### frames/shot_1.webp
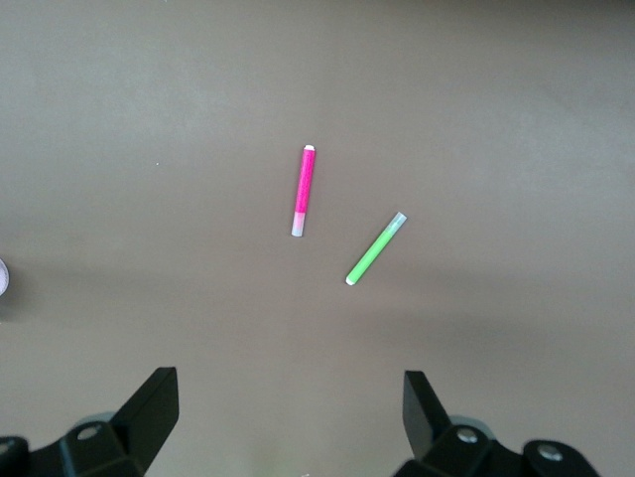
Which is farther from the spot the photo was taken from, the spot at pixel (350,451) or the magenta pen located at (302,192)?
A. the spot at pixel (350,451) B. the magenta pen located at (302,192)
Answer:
A
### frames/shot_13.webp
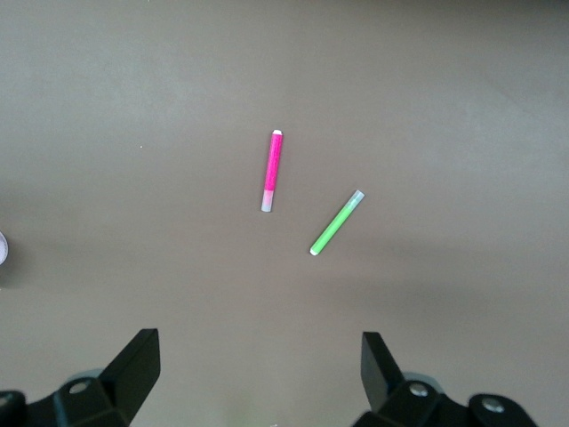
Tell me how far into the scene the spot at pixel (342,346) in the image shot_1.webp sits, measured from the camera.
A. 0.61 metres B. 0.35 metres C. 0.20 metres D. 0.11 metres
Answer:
A
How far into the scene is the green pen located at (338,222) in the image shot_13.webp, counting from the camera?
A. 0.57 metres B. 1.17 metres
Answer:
A
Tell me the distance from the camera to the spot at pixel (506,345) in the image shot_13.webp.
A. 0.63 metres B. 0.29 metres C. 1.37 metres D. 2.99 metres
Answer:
A
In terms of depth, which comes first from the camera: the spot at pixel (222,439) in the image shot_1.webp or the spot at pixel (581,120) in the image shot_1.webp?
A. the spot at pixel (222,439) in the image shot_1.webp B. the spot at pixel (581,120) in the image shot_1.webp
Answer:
B
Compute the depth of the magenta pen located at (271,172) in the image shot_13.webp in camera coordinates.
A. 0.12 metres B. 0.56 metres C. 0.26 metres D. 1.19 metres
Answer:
B
